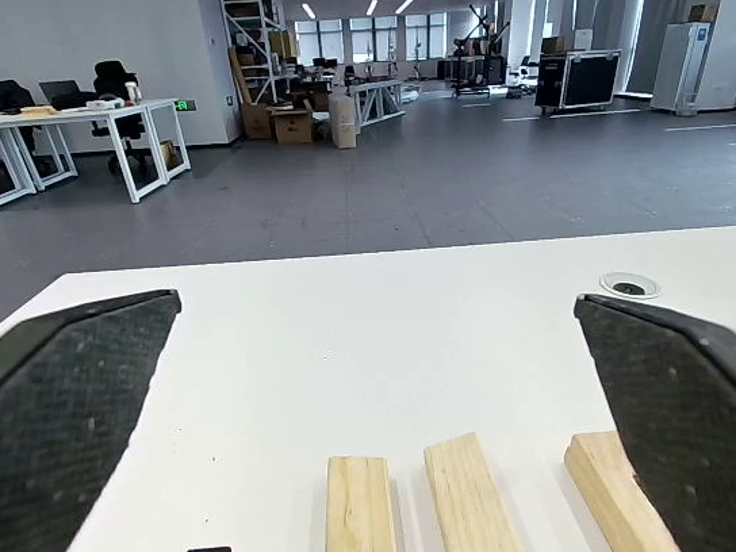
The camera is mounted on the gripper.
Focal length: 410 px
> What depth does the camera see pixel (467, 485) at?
23.0 centimeters
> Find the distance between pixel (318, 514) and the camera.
24.3 centimeters
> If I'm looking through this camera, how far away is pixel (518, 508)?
23.4 centimeters
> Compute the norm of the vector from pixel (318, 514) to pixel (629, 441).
21.7 centimeters
